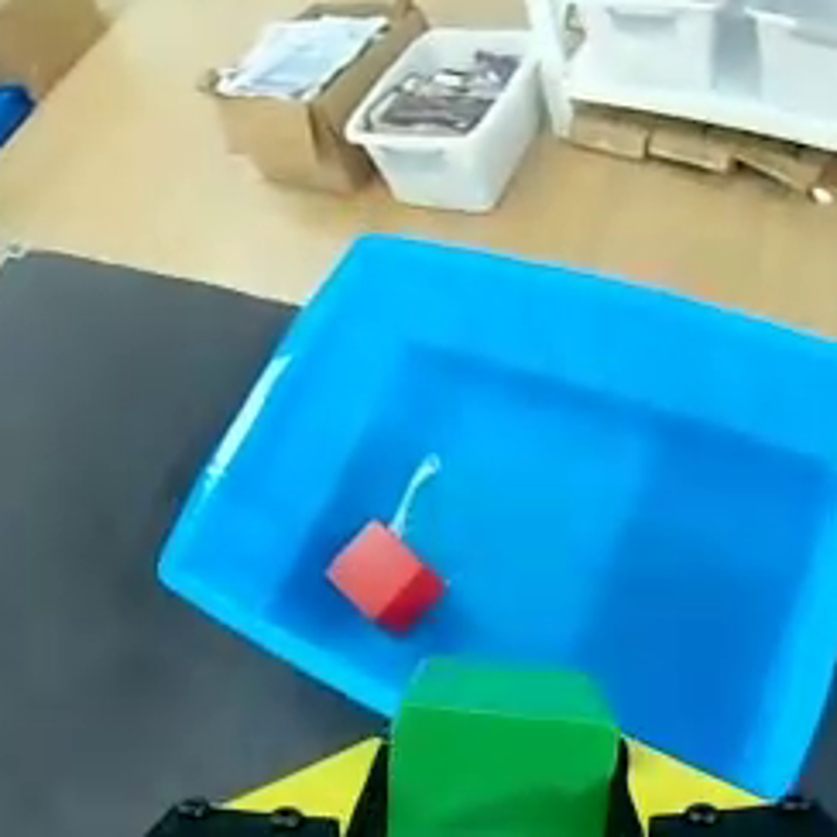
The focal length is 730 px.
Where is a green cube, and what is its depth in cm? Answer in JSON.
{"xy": [502, 759], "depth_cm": 10.2}
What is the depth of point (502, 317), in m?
0.296
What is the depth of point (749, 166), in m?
1.303
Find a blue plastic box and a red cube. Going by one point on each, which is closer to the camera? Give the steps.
Blue plastic box: pixel (602, 475), depth ~ 30.0 cm
Red cube: pixel (385, 578), depth ~ 26.6 cm
Comparison: 26.6 < 30.0
Closer: red cube
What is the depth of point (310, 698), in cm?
28.4
